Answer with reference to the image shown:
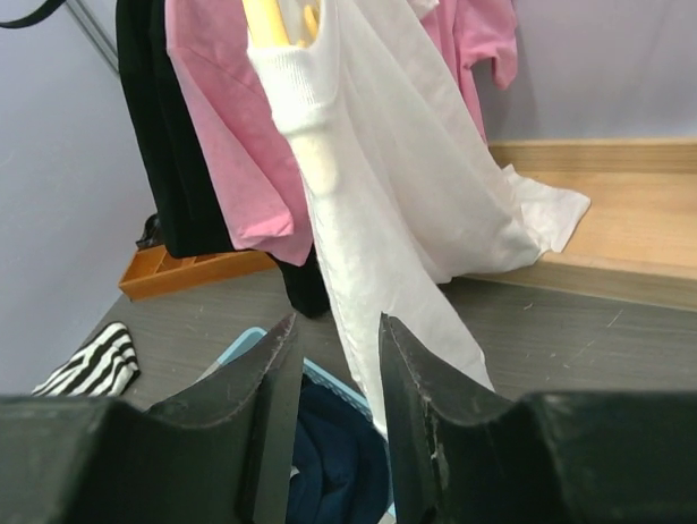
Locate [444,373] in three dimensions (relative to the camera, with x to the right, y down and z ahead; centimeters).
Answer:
(2.0, 2.3, 9.2)

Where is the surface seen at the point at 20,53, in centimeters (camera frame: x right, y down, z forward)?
(-57.5, -36.5, 77.8)

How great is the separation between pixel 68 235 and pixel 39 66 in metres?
0.308

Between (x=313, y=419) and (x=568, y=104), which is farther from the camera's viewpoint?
(x=568, y=104)

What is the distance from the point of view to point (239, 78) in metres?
0.406

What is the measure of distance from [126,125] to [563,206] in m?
0.873

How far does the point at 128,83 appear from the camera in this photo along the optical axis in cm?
40.6

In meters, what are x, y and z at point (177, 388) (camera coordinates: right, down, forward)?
(-0.253, 0.187, 0.651)

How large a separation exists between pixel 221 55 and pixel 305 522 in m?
0.421

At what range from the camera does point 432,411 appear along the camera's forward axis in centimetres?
6.9

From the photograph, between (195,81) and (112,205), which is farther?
(112,205)

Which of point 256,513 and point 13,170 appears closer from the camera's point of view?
point 256,513

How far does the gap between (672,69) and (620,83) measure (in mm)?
59

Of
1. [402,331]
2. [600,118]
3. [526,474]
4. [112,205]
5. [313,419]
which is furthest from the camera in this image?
[112,205]

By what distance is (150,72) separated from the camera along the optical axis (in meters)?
0.400

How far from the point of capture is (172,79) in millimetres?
389

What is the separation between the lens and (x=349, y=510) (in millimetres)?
388

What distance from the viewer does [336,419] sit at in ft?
1.491

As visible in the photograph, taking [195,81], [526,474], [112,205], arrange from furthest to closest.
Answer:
[112,205] → [195,81] → [526,474]

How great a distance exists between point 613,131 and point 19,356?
1064mm

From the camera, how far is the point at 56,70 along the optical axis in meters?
0.829

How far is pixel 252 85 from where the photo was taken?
41.0 centimetres

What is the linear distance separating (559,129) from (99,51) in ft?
2.911
